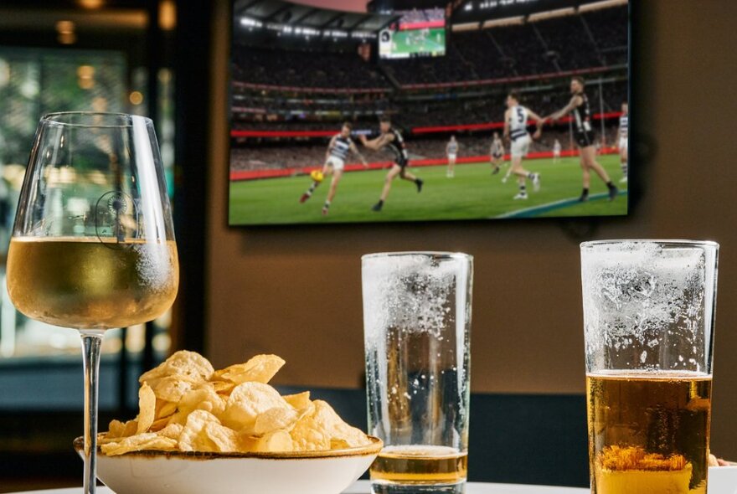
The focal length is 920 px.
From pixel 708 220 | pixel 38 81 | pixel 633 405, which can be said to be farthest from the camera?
pixel 38 81

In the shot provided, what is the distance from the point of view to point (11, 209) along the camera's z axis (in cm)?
439

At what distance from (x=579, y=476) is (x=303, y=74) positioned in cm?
188

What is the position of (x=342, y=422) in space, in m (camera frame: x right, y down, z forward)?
(-0.03, 0.17, 0.89)

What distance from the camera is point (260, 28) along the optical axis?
11.2 ft

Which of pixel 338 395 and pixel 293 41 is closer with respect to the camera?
pixel 338 395

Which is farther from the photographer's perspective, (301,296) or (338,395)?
(301,296)

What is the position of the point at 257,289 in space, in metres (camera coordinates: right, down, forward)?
(-0.41, 0.16, 3.44)

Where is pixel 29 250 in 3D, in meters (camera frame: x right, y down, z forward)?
(-0.27, 0.00, 0.74)

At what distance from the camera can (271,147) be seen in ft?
11.1

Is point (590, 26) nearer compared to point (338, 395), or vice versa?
point (338, 395)

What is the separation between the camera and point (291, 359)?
3.38m

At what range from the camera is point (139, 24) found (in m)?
3.81

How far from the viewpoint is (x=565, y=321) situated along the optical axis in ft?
10.1

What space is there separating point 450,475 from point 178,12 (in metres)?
3.08

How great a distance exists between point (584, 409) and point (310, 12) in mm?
1881

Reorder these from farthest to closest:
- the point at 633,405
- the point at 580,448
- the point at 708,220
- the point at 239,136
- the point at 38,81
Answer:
the point at 38,81 → the point at 239,136 → the point at 708,220 → the point at 580,448 → the point at 633,405

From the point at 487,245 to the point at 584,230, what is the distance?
0.33 meters

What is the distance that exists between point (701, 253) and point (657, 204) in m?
2.33

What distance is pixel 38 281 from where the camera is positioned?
2.41ft

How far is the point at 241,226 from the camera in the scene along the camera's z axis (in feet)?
11.2

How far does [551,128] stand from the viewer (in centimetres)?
305

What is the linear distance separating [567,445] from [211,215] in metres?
1.84
